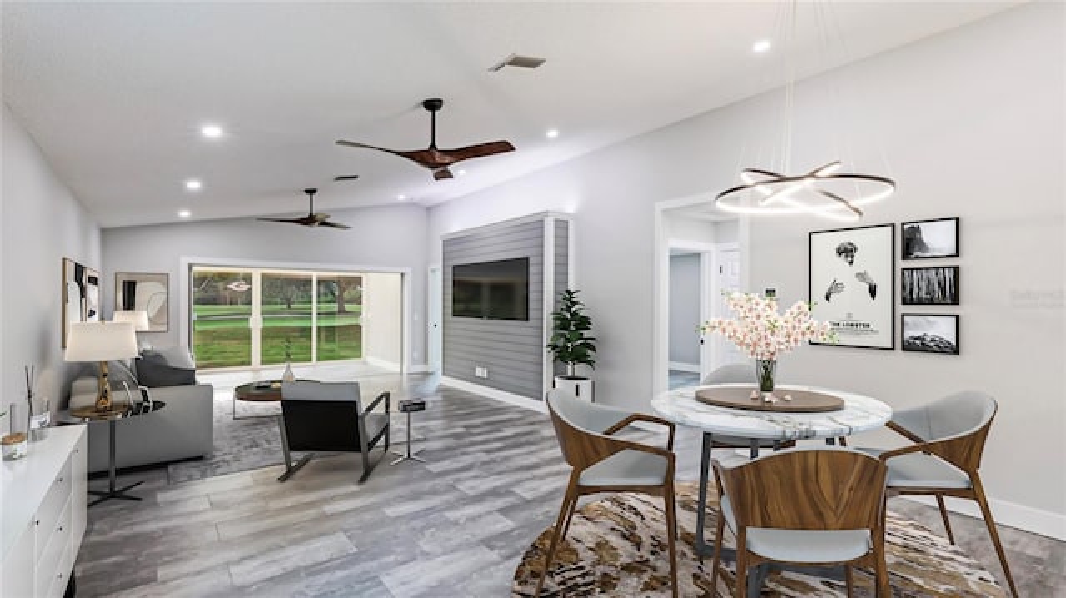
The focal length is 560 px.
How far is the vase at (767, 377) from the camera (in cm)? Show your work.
Edges: (766, 359), (766, 392)
Real span ≈ 17.5 cm
Apparent span = 392 - 359 = 33 px
Distance from the camera = focal length · real span / apparent span = 560 · 17.5 / 33 = 297.0 cm
